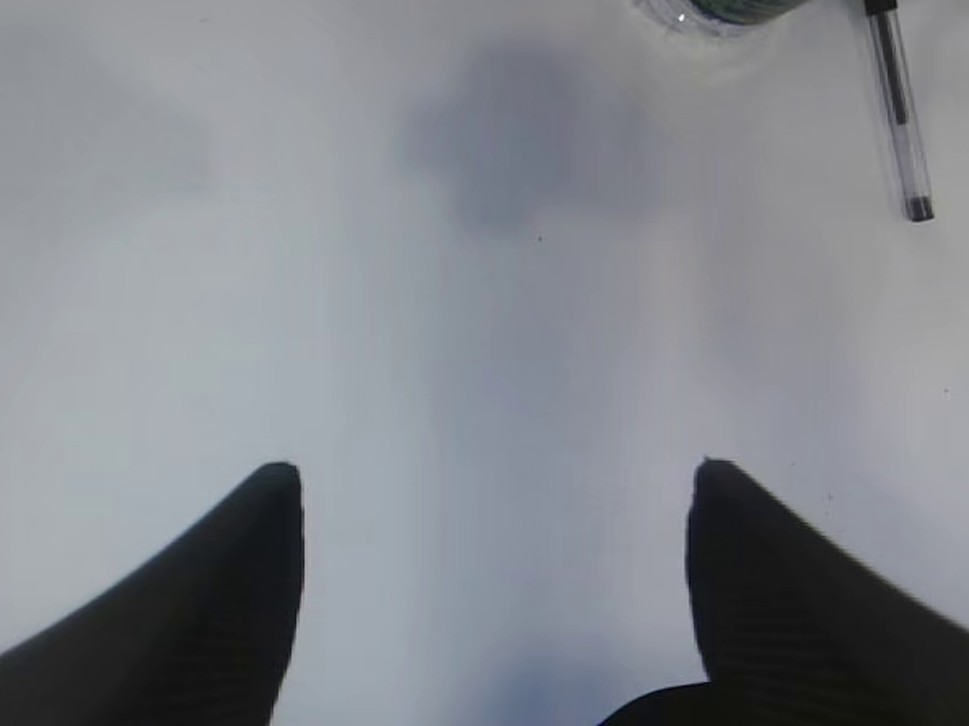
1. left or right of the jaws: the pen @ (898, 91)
Looks like right.
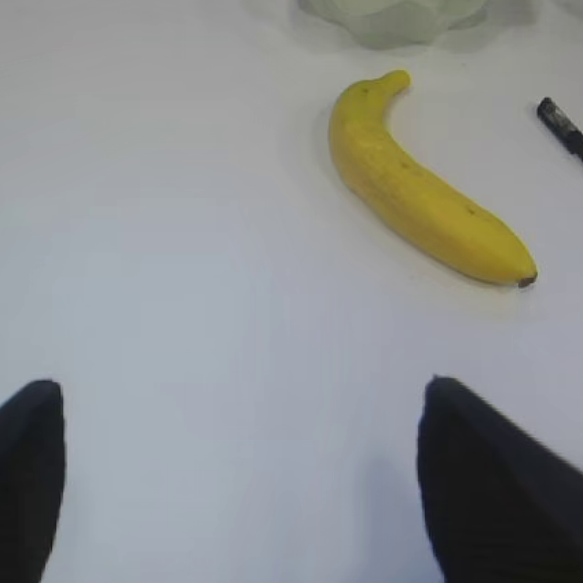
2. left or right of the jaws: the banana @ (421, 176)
Looks like right.
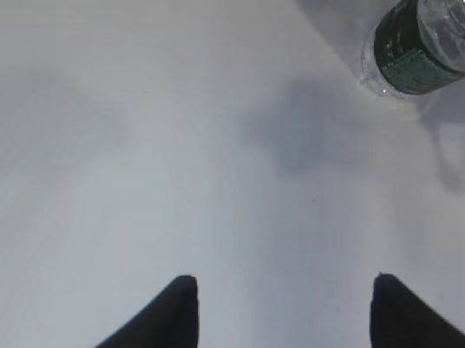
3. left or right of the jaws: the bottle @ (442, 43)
Looks like right.
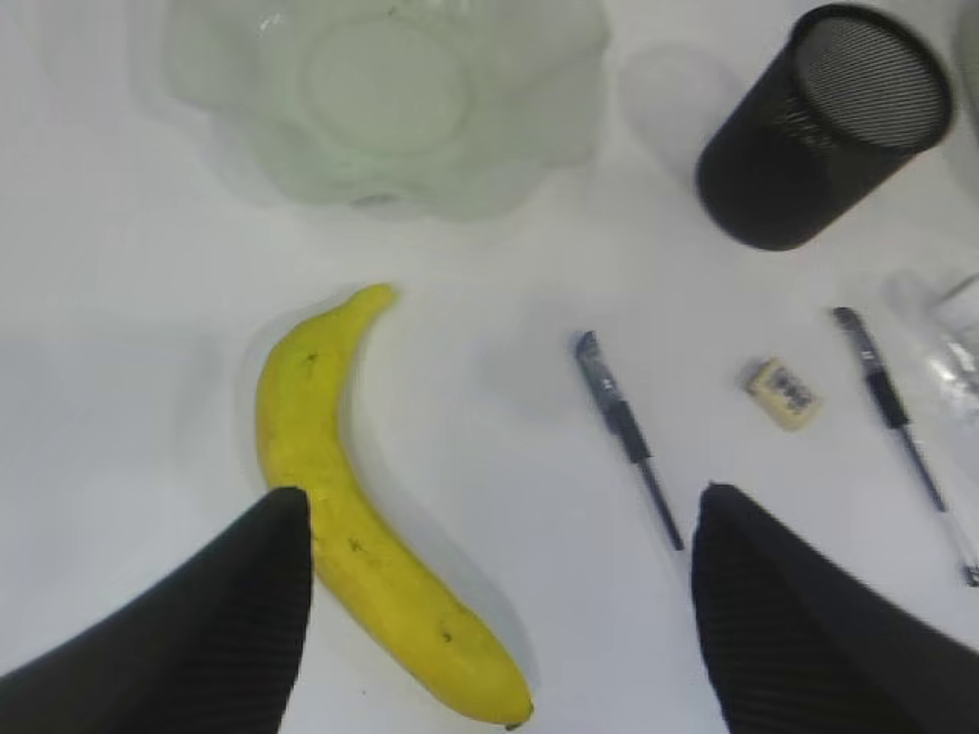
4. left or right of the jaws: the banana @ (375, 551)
Looks like left.
